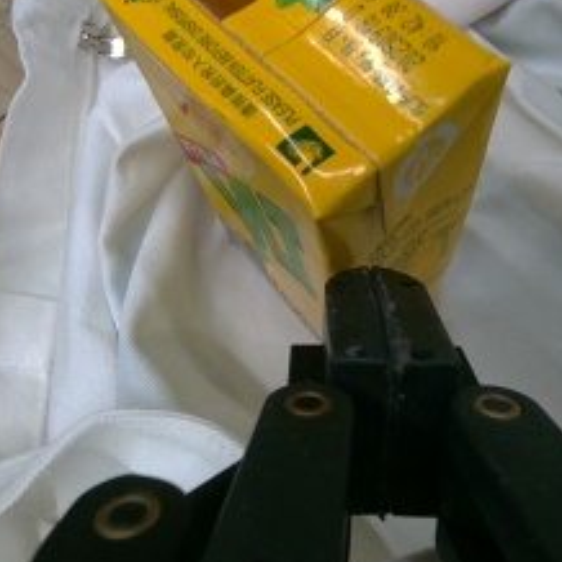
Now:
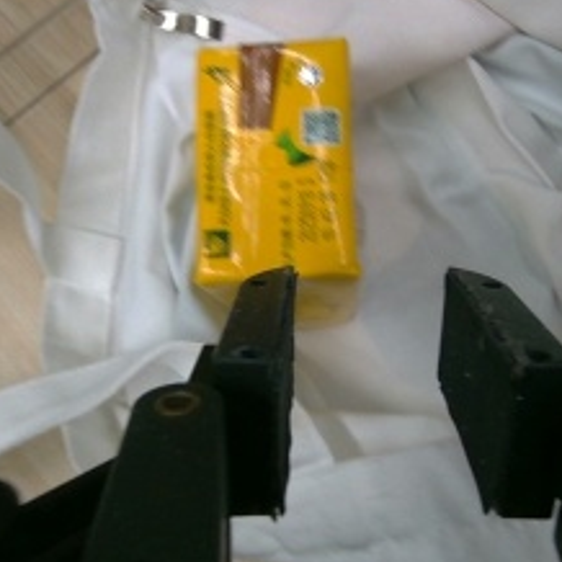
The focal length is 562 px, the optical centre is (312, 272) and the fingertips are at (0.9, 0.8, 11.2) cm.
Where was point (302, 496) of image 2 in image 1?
out of view
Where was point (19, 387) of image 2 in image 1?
out of view
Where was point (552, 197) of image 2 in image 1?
out of view
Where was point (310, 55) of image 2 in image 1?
out of view
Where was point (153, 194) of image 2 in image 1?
[90, 231]
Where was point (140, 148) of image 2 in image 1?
[77, 184]
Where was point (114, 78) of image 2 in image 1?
[49, 110]
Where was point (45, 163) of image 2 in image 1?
out of view
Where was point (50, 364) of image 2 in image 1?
out of view
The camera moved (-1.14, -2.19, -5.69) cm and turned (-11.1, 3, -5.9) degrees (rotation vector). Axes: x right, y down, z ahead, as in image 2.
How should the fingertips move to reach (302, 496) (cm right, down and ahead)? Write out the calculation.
Same point in image 1: out of view, so can't triangulate
Depth ≈ 15.4 cm
Right of the camera = (x − centre x) × depth / focal length = (302 − 312) × 15.4 / 562 = -0.3 cm
Down from the camera = (y − centre y) × depth / focal length = (496 − 272) × 15.4 / 562 = 6.1 cm
Offset = (right, down, depth) − fingertips = (-0.3, 6.1, 15.4) − (0.9, 0.8, 11.2) = (-1.2, 5.3, 4.2) cm
Is that point where the fingertips would close? no
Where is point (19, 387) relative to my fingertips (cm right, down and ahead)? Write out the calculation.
Same point in image 1: out of view, so can't triangulate
Depth ≈ 19.9 cm
Right of the camera = (x − centre x) × depth / focal length = (19 − 312) × 19.9 / 562 = -10.4 cm
Down from the camera = (y − centre y) × depth / focal length = (387 − 272) × 19.9 / 562 = 4.1 cm
Offset = (right, down, depth) − fingertips = (-10.4, 4.1, 19.9) − (0.9, 0.8, 11.2) = (-11.3, 3.3, 8.7) cm
Is that point where the fingertips would close? no
